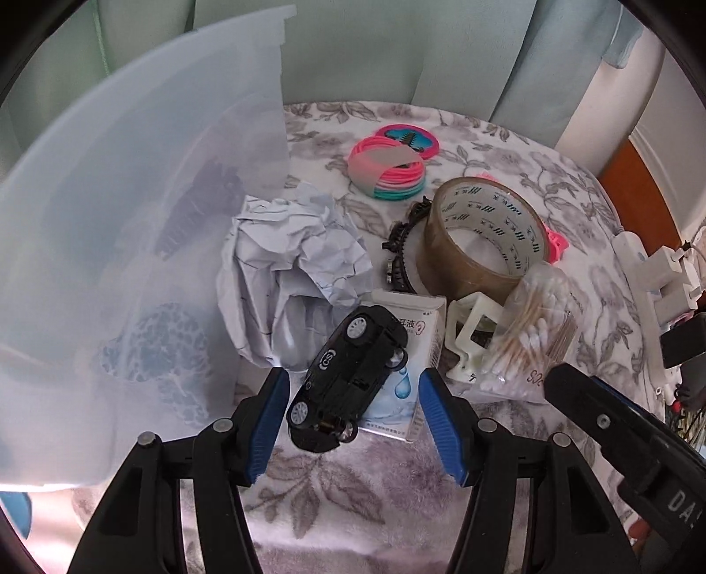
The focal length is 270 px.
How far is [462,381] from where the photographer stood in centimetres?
15.2

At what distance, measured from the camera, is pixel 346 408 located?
0.11 meters

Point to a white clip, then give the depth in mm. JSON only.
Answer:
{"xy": [467, 335], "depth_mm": 140}

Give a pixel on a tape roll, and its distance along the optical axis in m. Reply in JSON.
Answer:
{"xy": [482, 238], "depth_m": 0.204}

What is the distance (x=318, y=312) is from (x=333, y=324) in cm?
1.2

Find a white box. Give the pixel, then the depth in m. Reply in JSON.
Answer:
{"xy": [400, 375], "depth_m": 0.126}

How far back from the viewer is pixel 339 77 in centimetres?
24.8

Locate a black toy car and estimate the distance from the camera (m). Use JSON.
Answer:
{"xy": [349, 379], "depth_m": 0.110}

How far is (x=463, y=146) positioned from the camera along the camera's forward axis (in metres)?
0.26

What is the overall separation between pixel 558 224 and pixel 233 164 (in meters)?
0.29

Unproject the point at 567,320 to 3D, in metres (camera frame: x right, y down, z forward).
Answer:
(0.114, 0.009, 0.110)

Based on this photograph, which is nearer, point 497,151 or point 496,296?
point 496,296

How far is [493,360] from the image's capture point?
11.5cm

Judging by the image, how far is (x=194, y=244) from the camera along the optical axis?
98 mm

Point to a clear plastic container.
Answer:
(133, 228)

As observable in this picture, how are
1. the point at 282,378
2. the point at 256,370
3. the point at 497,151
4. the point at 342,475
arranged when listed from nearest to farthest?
1. the point at 282,378
2. the point at 342,475
3. the point at 256,370
4. the point at 497,151

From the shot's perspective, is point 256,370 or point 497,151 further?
point 497,151

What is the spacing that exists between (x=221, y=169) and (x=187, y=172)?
0.03 metres

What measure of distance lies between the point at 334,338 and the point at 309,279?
28 millimetres

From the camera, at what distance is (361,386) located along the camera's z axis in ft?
0.38

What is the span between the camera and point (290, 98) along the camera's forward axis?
276mm

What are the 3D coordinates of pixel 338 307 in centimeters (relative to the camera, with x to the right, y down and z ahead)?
(-0.7, 0.2, 13.3)
